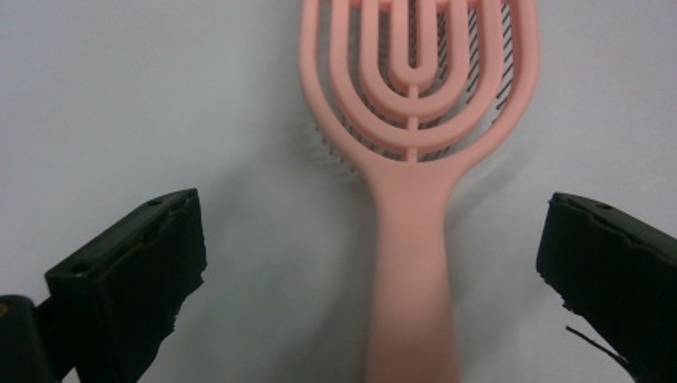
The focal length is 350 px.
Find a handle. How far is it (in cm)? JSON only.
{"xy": [412, 342], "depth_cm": 9.0}
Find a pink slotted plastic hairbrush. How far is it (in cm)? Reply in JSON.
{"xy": [433, 69], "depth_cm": 10.8}
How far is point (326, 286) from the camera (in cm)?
12.1
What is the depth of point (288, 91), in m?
0.142
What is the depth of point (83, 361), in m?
0.058
